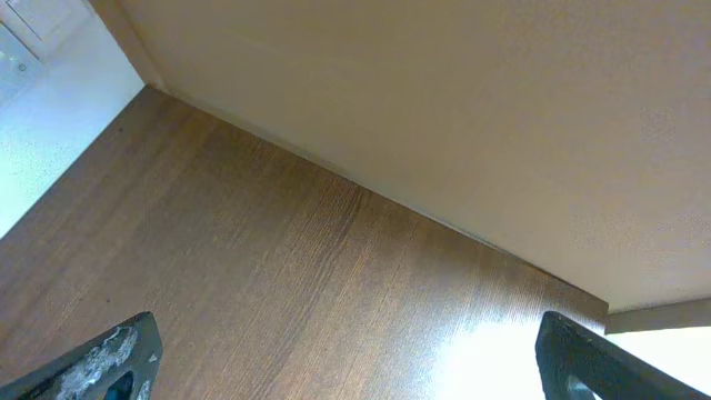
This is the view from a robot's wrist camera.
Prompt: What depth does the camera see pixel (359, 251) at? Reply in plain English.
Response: Pixel (359, 251) is at a depth of 518 mm.

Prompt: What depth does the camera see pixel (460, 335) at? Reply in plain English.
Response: Pixel (460, 335) is at a depth of 486 mm.

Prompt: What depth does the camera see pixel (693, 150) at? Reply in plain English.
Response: Pixel (693, 150) is at a depth of 261 mm.

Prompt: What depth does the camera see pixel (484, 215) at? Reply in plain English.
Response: Pixel (484, 215) is at a depth of 469 mm.

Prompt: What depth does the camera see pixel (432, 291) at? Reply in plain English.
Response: Pixel (432, 291) is at a depth of 505 mm.

